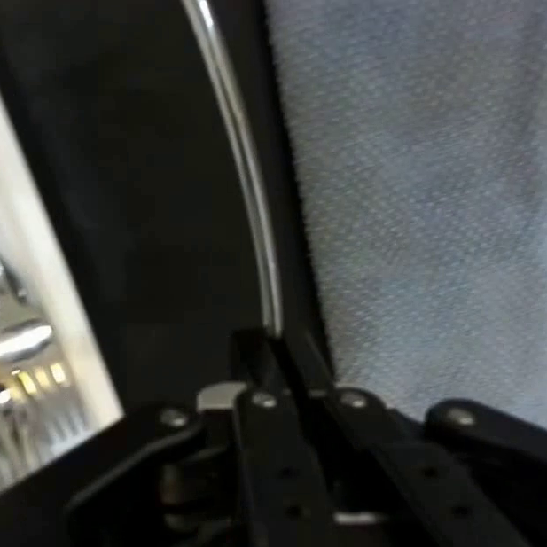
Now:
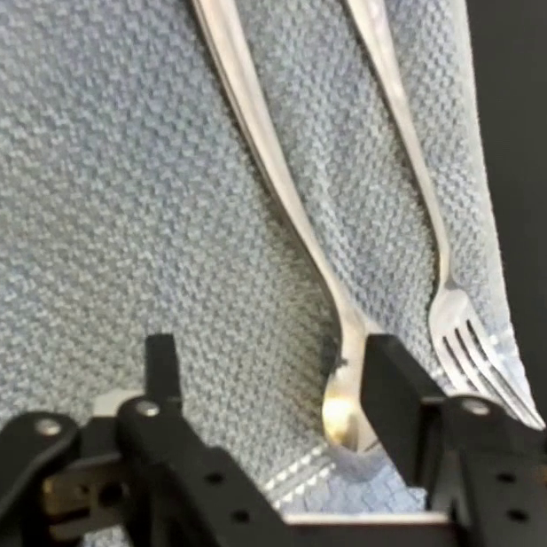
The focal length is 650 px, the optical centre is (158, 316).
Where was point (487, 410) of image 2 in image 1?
on the gripper
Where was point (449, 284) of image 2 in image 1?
out of view
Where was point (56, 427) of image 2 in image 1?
on the gripper
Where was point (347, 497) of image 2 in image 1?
out of view
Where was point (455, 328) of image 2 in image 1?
out of view
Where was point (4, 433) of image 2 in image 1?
on the gripper
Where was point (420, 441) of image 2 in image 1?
on the gripper
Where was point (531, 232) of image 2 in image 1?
out of view
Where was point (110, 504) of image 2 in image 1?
on the gripper
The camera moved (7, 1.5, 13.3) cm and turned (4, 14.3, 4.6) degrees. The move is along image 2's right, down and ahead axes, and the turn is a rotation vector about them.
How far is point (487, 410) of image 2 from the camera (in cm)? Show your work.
Same point in image 1: it moves with the camera, so can't triangulate
Depth by eye ≈ 12.5 cm
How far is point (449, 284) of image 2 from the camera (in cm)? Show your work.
Same point in image 1: out of view, so can't triangulate
Depth by eye ≈ 23.7 cm
